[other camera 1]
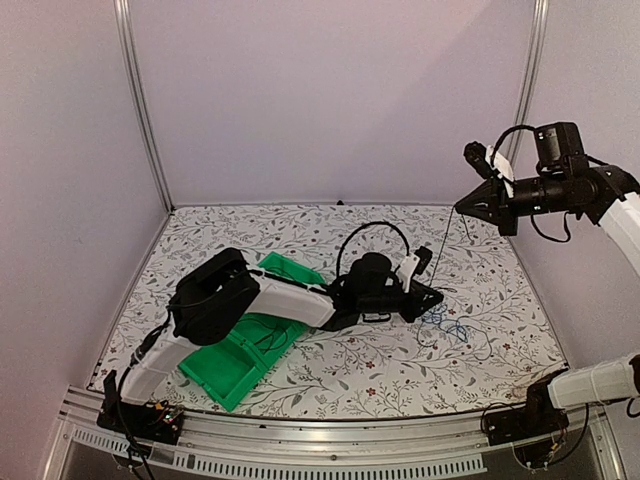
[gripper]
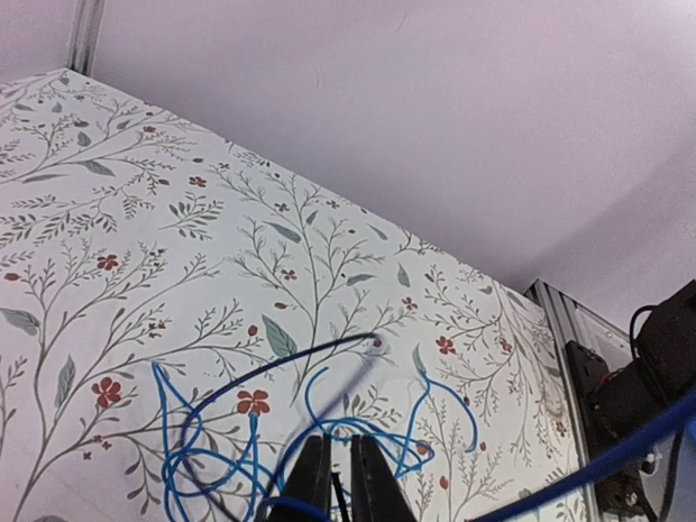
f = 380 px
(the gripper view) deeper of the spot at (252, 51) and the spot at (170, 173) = the spot at (252, 51)
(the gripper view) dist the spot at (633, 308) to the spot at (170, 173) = 62.1 centimeters
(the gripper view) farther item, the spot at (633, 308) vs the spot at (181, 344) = the spot at (633, 308)
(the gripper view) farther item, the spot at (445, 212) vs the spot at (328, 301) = the spot at (445, 212)
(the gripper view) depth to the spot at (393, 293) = 31.2 centimeters
